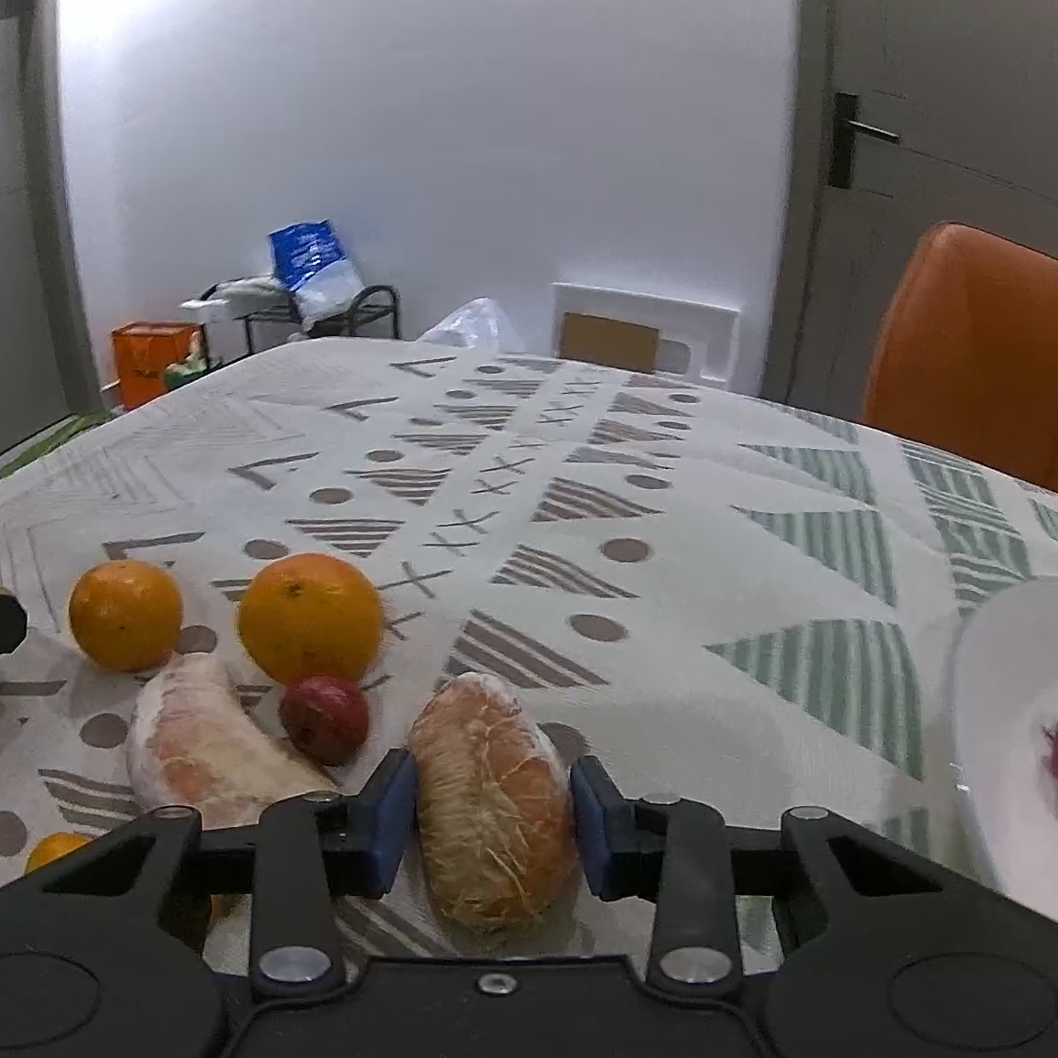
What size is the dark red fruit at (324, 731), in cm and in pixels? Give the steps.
True size ≈ 2.3 cm
Endpoints: (324, 676), (324, 763)
Apparent size = 763 - 676 = 87 px
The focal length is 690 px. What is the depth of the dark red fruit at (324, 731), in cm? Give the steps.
Distance from the camera = focal length · true size / apparent size = 690 · 2.3 / 87 = 18.2 cm
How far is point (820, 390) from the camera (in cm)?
140.9
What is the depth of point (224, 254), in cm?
190.3
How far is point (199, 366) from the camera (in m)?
1.944
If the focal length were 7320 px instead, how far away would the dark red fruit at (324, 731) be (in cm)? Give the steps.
Distance from the camera = focal length · true size / apparent size = 7320 · 2.3 / 87 = 193.5 cm
